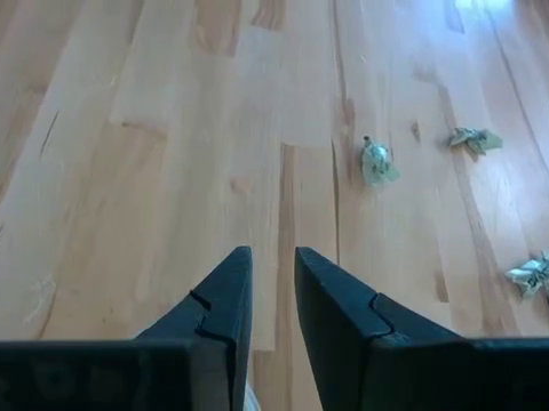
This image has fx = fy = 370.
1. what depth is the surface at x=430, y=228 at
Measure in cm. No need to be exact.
30 centimetres.
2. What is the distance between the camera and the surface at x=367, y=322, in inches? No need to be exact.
3 inches.
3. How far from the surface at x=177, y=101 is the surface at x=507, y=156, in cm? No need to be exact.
31 centimetres.
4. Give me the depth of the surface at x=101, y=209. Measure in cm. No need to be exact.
23 centimetres.
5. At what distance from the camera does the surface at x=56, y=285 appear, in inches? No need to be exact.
8 inches.
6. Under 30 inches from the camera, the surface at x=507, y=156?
Yes.
